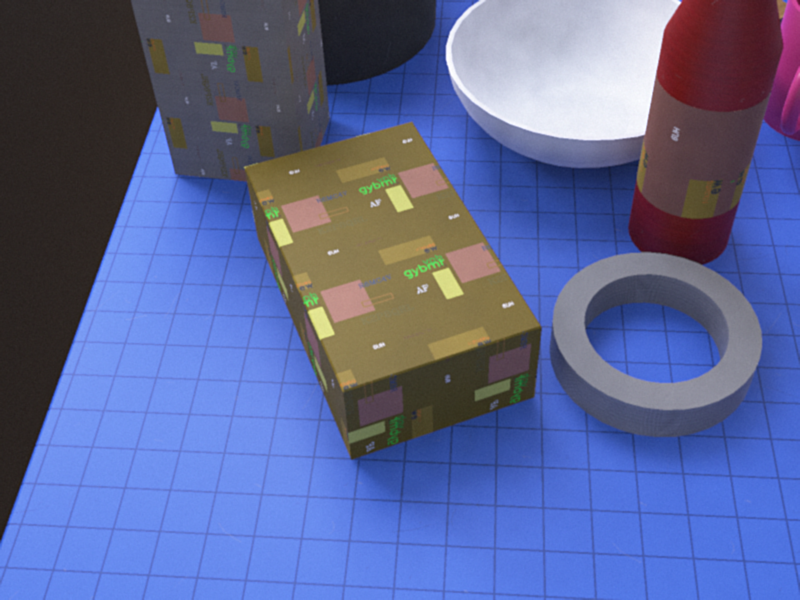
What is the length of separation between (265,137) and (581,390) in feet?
0.83

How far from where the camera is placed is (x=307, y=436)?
0.55m

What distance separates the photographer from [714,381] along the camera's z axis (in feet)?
1.76

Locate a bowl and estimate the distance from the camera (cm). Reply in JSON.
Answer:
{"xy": [560, 75], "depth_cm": 74.0}

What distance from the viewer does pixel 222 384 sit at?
0.57 meters

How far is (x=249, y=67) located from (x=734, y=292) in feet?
0.99

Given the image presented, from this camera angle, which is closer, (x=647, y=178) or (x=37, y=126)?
(x=647, y=178)

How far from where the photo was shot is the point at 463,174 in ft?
2.24

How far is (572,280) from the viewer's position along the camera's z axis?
0.59 m

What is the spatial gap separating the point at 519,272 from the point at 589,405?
107mm

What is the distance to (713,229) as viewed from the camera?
0.60 m

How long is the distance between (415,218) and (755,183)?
0.786 feet

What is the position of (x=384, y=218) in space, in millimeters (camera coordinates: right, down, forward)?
(-8, -44, 572)

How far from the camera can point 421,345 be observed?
51.2cm

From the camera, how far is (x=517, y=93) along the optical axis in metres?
0.73

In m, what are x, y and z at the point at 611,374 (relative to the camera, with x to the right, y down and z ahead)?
(0.109, 0.038, 0.541)

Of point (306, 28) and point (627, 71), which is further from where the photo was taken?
point (627, 71)

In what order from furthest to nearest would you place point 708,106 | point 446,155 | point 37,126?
point 37,126 > point 446,155 > point 708,106
